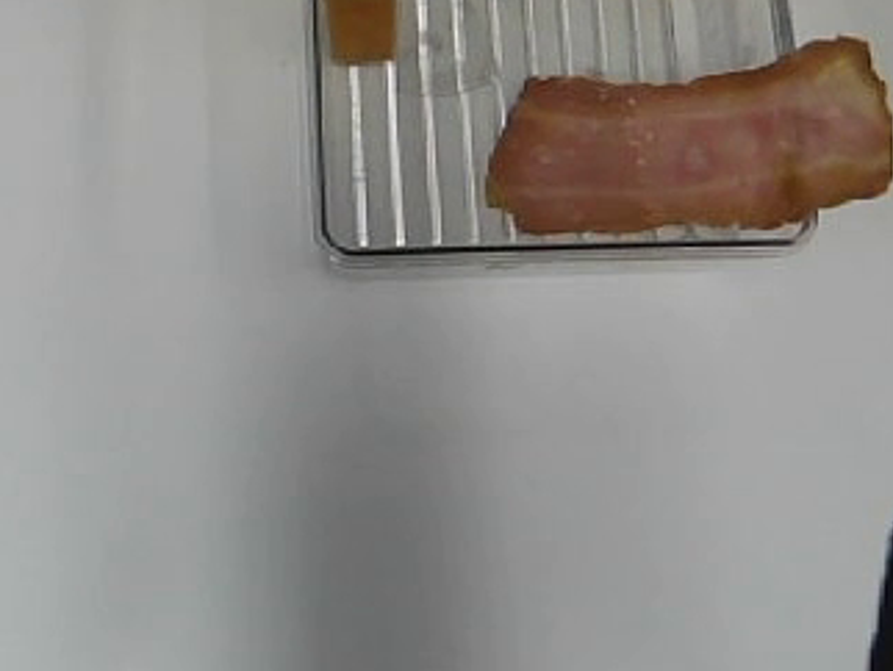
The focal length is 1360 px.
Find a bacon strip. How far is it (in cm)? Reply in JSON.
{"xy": [783, 140], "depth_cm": 36.8}
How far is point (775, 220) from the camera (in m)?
0.371
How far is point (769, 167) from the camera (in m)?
0.372
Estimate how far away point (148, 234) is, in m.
0.398
